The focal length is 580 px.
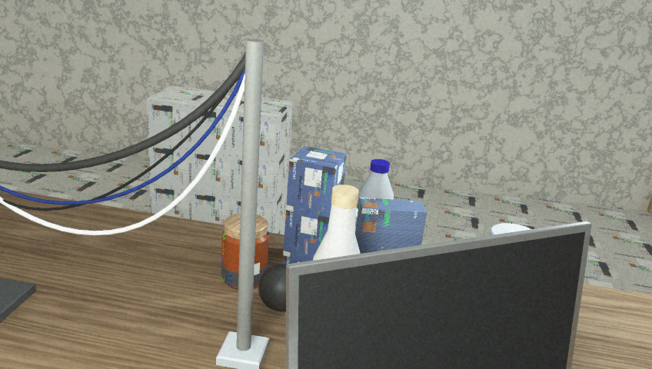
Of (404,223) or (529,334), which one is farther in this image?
(404,223)

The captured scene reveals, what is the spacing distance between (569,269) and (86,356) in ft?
1.893

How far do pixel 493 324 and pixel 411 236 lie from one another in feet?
0.601

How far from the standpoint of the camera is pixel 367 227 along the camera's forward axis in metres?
0.756

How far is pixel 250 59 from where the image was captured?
0.574 metres

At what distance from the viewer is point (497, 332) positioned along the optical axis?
61.8 centimetres

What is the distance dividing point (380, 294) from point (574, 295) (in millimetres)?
256

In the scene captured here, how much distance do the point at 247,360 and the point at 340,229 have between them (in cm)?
20.0

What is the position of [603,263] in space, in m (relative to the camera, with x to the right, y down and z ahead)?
(1.288, 0.366, 2.678)

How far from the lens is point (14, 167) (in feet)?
2.184

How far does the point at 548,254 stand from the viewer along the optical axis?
622 millimetres

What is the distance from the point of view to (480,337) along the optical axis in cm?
61.0

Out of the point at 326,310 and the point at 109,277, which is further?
the point at 109,277

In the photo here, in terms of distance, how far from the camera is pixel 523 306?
625mm

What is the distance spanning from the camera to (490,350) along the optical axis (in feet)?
2.039

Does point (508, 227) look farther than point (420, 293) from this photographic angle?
Yes

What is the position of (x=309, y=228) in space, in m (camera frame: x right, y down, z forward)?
(-0.025, 0.068, 0.889)

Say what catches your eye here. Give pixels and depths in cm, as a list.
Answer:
- box (310, 201): 87.2 cm
